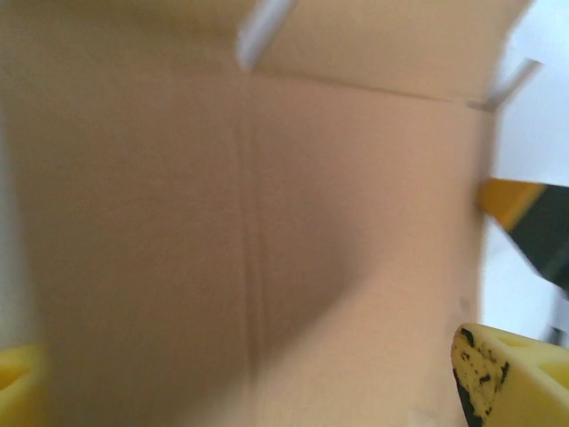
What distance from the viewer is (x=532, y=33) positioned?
28.5cm

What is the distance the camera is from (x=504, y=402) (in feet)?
0.235

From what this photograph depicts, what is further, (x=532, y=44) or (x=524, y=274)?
(x=524, y=274)

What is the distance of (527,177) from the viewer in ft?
1.132

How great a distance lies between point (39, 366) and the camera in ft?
0.228

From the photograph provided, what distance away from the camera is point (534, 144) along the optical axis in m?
0.343

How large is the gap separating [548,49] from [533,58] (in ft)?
0.145

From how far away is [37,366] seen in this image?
0.070m

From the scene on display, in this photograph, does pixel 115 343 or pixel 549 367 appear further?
pixel 115 343

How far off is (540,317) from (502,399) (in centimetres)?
55.6

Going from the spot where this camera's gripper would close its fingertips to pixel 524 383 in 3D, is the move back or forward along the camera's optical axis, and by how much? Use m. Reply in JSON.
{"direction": "back", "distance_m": 0.028}

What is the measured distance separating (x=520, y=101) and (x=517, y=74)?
28mm

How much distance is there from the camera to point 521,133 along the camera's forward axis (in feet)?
1.015

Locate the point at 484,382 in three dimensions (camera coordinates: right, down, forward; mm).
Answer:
(46, 39, 79)

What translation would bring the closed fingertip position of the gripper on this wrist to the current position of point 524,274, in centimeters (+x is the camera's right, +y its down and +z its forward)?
(27.5, 3.5, 30.1)

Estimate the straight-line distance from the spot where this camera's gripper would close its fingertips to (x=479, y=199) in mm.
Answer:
227

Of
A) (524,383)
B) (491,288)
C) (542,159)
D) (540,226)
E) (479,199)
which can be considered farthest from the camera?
(542,159)

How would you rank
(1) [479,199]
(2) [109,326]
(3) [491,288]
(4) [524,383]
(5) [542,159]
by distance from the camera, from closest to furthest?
1. (4) [524,383]
2. (2) [109,326]
3. (1) [479,199]
4. (3) [491,288]
5. (5) [542,159]

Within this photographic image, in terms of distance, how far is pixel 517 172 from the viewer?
0.322 meters

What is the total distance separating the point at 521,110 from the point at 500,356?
11.90 inches

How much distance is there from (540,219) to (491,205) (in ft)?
0.113

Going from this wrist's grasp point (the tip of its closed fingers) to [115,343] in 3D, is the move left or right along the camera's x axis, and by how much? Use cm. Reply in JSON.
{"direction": "left", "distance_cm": 5.2}

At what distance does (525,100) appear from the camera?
30.4 centimetres

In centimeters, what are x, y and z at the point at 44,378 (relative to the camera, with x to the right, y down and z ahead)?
(-4.6, 3.2, 6.7)

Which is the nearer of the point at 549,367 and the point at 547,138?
the point at 549,367

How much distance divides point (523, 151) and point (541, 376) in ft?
1.068

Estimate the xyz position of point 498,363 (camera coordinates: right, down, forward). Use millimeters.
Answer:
(46, 32, 73)
